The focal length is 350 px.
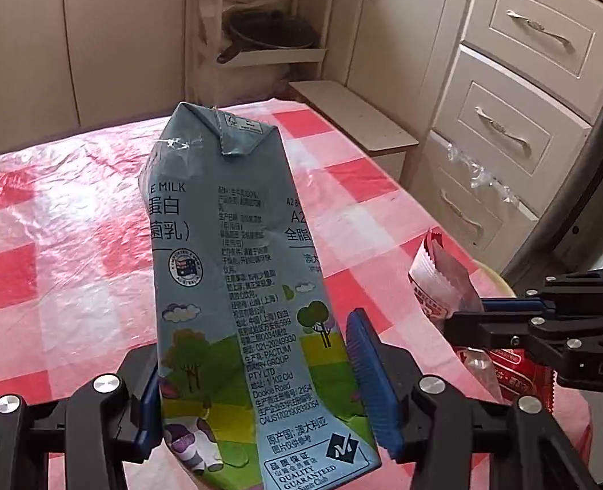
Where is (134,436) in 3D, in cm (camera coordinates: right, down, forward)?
(-3.5, 4.2, 6.1)

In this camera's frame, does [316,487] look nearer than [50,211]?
Yes

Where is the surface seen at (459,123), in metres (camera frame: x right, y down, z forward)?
(0.357, -0.261, 0.691)

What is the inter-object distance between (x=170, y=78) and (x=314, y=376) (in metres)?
1.131

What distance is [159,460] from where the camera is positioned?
14.4cm

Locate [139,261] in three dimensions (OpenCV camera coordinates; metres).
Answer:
(-0.113, 0.013, 0.228)

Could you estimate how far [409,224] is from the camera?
0.304 metres

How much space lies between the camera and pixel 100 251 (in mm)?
225

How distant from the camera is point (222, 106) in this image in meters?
0.932

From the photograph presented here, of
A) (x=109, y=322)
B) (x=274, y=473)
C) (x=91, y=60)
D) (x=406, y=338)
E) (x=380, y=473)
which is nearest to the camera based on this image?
(x=274, y=473)

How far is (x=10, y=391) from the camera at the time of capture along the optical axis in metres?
0.140

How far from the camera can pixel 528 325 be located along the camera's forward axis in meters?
0.138

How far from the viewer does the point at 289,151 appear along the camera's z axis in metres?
0.353

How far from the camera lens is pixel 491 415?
0.241 ft

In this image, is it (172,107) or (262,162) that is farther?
(172,107)

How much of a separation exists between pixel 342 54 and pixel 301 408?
3.381 ft

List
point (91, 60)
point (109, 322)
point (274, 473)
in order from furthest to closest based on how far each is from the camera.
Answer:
point (91, 60) > point (109, 322) > point (274, 473)

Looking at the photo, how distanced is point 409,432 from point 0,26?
3.721ft

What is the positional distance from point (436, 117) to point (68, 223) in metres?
0.766

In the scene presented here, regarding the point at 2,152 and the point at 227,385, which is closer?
the point at 227,385

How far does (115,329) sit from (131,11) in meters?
0.972

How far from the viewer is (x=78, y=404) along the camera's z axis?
0.062 meters

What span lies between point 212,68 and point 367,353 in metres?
0.942
